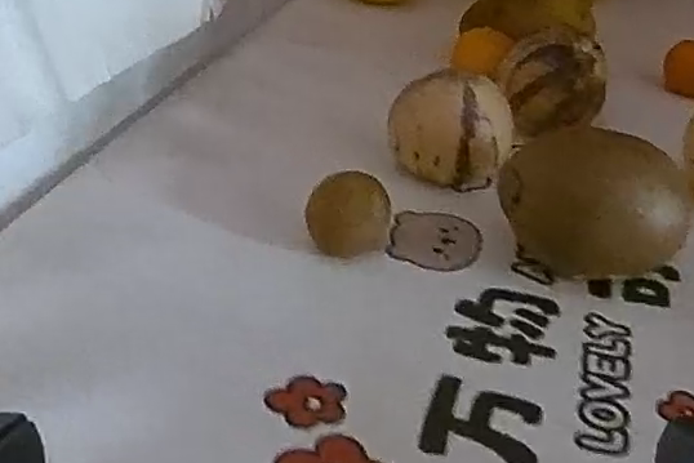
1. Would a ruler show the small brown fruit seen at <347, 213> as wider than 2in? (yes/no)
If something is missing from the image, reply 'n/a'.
no
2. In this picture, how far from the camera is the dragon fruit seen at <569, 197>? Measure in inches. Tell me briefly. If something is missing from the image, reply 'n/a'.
n/a
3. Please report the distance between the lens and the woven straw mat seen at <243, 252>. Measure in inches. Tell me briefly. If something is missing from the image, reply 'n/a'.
n/a
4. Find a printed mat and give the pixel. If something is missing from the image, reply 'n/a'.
<210, 315>
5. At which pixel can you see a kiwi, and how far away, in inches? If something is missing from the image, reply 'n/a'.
<591, 196>, 11.8in
